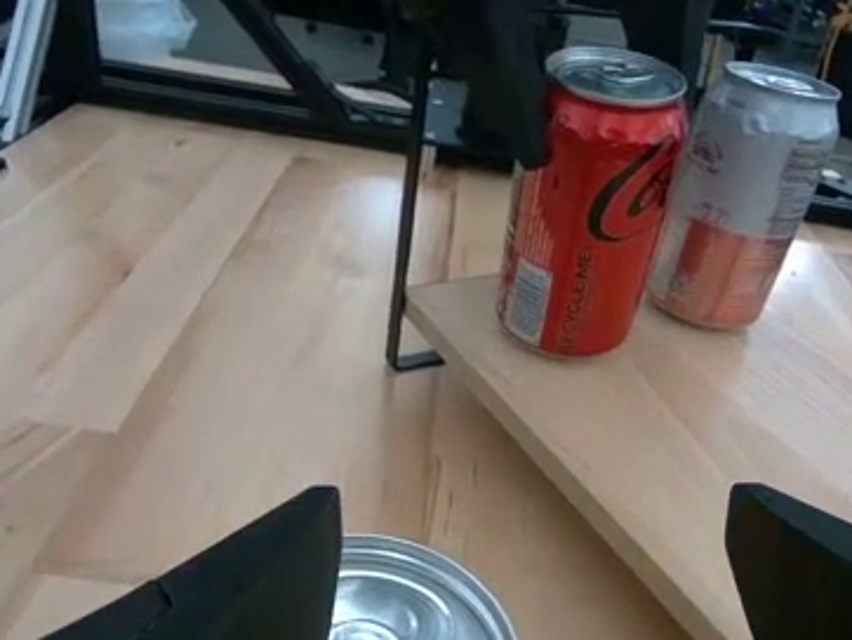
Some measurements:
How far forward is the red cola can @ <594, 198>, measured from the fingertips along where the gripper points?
21.8 cm
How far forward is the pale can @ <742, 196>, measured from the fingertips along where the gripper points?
27.2 cm
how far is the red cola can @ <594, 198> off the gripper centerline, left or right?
3.6 cm to the right
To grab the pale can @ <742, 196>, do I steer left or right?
Right
